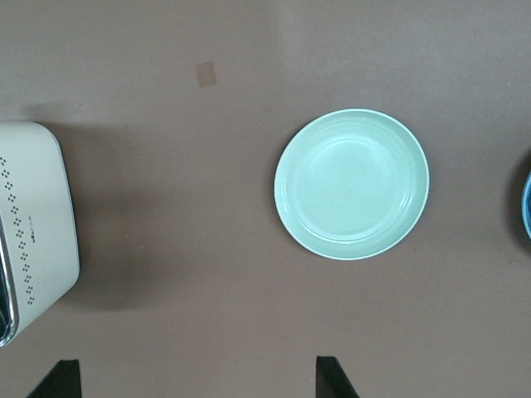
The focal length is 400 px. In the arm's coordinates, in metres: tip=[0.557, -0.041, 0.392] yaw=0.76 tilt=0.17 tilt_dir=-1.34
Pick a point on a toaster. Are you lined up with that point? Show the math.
Toaster: pixel (38, 223)
Where the gripper would land: (243, 193)
Error right in the image: about -0.238 m
Error up in the image: about -0.014 m
Image right, in the arm's axes = (cos(yaw), sin(yaw)) = (cos(0.76), sin(0.76)) = (0.725, 0.689)
Image up, in the arm's axes = (-sin(yaw), cos(yaw)) = (-0.689, 0.725)
Move = error right * image right + error up * image up = -0.238 * (0.725, 0.689) + (-0.014) * (-0.689, 0.725) = (-0.163, -0.174) m
Target = tip + move = (0.557, -0.041) + (-0.163, -0.174) = (0.394, -0.215) m
Distance to move = sqrt((-0.163)^2 + (-0.174)^2) = 0.238 m
Lined up (within 0.02 m)? 0.238 >= 0.02, so no
